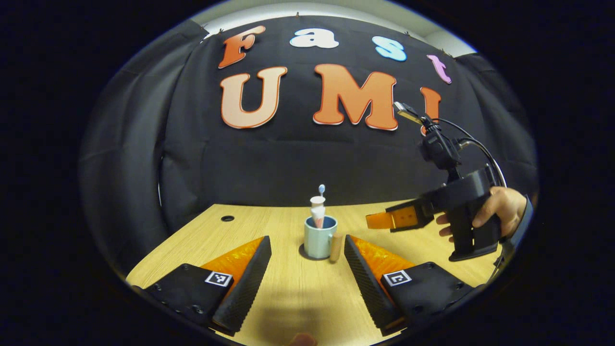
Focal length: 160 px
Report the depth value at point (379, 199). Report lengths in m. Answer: about 0.715 m
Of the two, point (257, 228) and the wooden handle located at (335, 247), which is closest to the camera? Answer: the wooden handle located at (335, 247)
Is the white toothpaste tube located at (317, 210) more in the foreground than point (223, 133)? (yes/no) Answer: yes
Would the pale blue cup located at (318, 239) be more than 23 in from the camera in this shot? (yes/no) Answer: no
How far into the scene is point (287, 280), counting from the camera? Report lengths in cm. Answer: about 27.2 cm
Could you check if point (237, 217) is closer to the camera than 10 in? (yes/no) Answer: no
